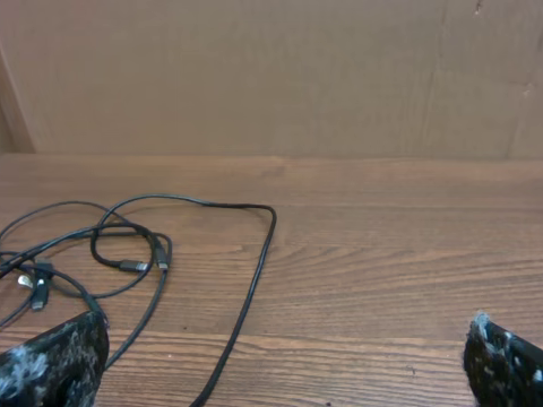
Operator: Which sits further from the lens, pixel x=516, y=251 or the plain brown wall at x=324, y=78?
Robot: The plain brown wall at x=324, y=78 is deeper.
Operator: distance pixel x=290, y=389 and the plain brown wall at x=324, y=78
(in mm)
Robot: Roughly 444 mm.
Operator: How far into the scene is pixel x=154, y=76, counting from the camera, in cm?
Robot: It's about 58.2 cm away.
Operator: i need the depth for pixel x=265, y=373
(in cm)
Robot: Roughly 27.1 cm from the viewpoint.
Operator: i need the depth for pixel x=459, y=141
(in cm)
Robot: Around 58.1 cm.
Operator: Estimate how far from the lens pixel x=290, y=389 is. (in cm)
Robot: Roughly 25.9 cm from the viewpoint.
